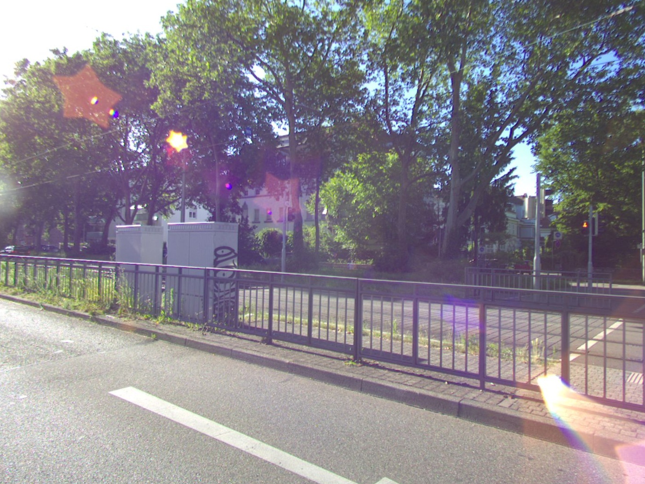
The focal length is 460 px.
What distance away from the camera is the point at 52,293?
34.1 ft

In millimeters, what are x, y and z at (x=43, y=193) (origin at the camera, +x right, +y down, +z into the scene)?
(-32978, -5563, 53782)

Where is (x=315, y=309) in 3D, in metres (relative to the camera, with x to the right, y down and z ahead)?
(-0.17, 1.49, 10.51)

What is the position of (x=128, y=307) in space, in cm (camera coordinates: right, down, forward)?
(-356, 116, 840)

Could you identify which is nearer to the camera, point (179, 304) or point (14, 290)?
point (179, 304)

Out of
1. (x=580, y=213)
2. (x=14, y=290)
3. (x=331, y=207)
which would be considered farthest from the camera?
(x=331, y=207)

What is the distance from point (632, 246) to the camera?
121 feet

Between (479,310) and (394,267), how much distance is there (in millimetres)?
16743

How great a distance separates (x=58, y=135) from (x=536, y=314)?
1382 inches

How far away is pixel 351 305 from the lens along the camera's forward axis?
11.5 meters

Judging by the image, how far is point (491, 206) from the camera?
49440 millimetres

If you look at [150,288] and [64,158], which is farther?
[64,158]

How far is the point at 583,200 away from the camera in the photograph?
1474 inches

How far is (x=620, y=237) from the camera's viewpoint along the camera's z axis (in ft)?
125

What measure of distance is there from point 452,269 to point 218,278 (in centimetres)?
1696

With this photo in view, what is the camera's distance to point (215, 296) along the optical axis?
293 inches

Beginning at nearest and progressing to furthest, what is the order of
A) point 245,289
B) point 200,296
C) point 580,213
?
point 245,289, point 200,296, point 580,213

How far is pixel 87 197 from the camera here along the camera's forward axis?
48959 mm

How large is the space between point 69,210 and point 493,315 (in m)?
58.6

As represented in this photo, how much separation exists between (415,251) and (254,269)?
4171cm

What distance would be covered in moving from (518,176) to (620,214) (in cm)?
1693

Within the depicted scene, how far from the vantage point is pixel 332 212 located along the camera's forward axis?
52.0 m

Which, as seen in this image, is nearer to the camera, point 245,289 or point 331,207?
point 245,289
